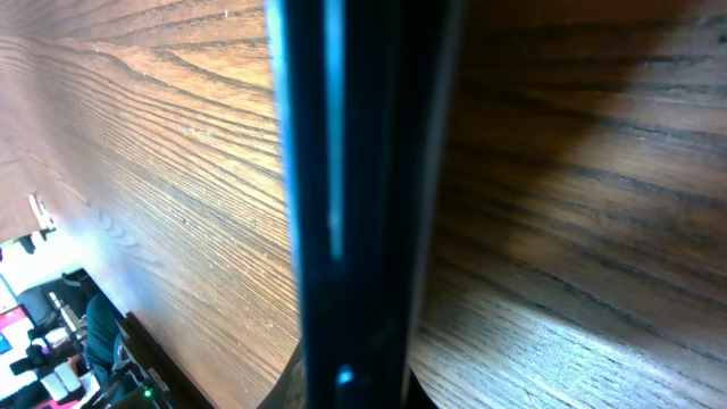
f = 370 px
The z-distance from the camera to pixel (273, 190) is 14.0 cm.
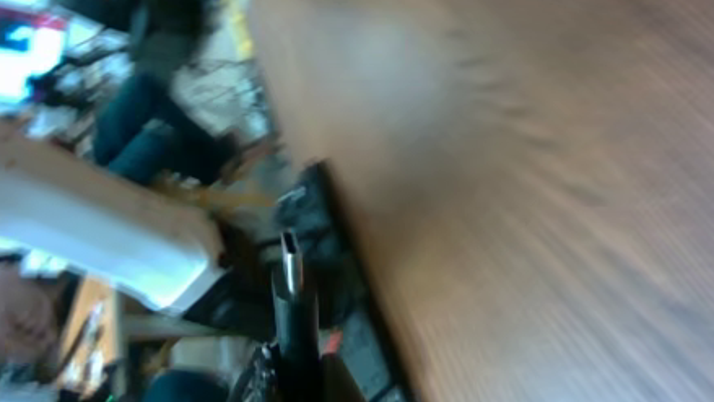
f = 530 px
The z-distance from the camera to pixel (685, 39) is 28.5 cm.
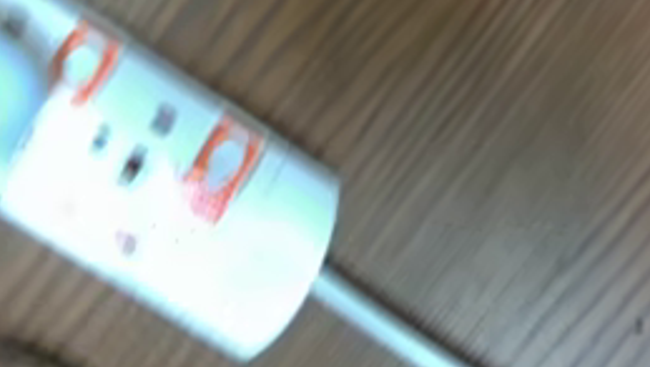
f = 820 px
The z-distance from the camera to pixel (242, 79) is 27.8 cm.
